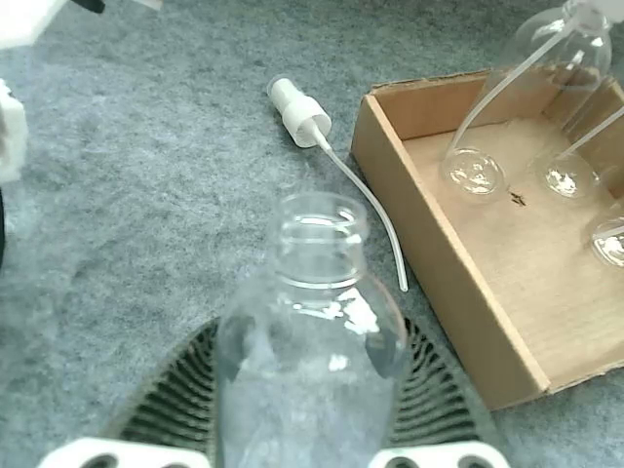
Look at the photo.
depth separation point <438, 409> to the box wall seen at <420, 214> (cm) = 10.5
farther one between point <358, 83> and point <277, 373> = point <358, 83>
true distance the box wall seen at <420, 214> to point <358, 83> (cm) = 13.0
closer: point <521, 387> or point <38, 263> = point <521, 387>
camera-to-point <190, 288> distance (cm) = 19.6
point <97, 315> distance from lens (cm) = 18.4
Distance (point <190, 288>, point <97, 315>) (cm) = 3.8
